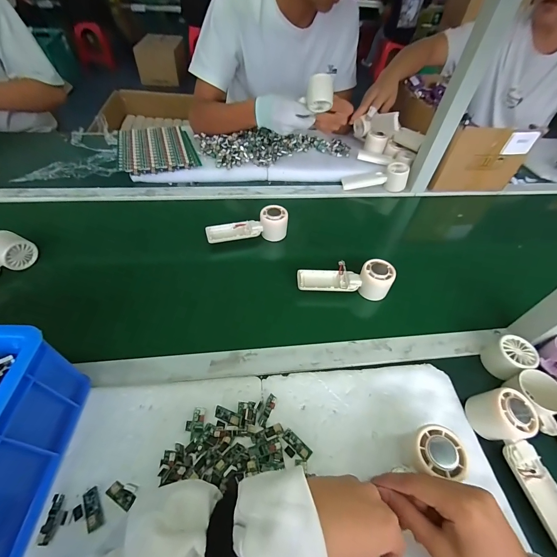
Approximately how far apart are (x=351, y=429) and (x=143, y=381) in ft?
0.931

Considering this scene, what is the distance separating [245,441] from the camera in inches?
13.74

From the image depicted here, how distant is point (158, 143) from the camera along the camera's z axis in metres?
0.731

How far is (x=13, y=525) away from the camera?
0.907 ft

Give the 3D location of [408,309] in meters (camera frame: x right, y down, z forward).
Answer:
(0.359, 0.086, 0.799)

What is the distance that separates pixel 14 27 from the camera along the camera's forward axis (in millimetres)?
816

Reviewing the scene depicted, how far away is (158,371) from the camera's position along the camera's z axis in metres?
0.403

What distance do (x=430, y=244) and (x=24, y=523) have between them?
0.893 m

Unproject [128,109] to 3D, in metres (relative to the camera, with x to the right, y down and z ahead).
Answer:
(-0.681, -0.769, 1.307)

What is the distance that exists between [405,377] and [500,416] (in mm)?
111

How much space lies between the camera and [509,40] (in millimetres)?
860

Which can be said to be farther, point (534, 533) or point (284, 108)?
point (284, 108)

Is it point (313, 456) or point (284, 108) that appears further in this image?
point (284, 108)

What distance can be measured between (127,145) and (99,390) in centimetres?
60.3

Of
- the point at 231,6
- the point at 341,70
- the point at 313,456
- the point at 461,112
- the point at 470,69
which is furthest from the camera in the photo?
the point at 341,70

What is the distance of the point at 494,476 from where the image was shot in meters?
0.349

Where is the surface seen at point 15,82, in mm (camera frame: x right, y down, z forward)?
(-801, -597, 873)

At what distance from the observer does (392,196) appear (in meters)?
0.761

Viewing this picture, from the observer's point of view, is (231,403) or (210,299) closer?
(231,403)

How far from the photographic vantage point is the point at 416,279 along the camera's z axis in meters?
0.796

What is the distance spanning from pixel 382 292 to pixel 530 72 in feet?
3.168

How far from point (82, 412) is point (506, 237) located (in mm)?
1213

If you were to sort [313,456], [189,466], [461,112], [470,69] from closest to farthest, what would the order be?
[189,466], [313,456], [470,69], [461,112]
